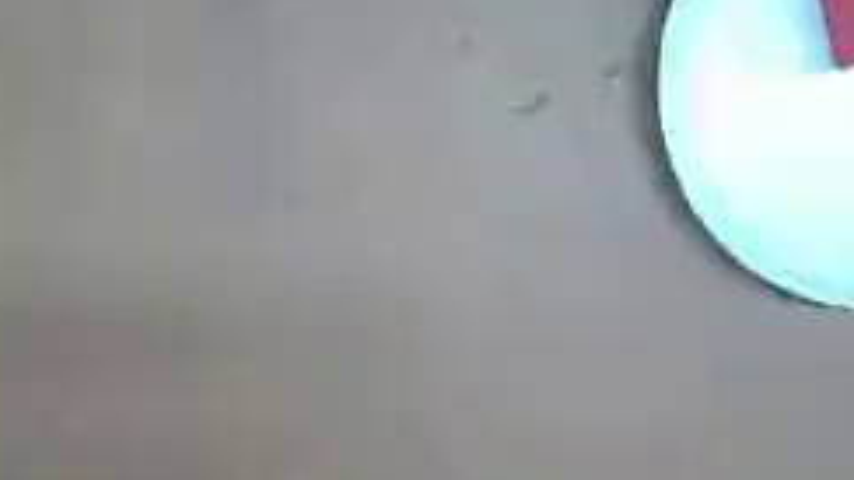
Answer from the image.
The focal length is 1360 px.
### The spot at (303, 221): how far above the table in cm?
approx. 0.0 centimetres

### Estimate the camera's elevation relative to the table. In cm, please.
approx. 56.3 centimetres

